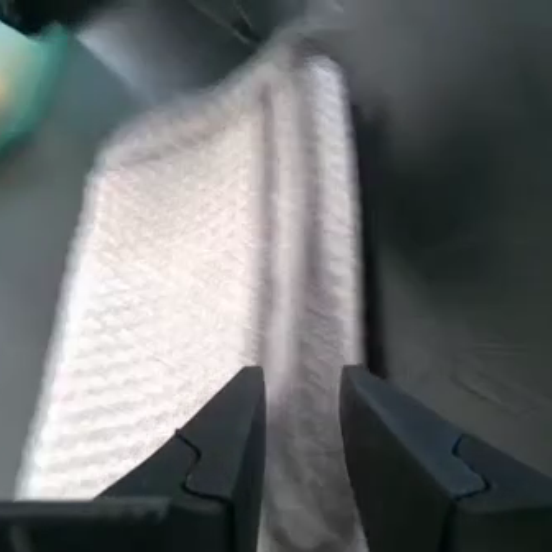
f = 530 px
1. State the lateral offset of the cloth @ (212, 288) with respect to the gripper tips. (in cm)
2.4 left
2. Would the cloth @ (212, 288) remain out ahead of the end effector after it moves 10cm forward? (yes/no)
no
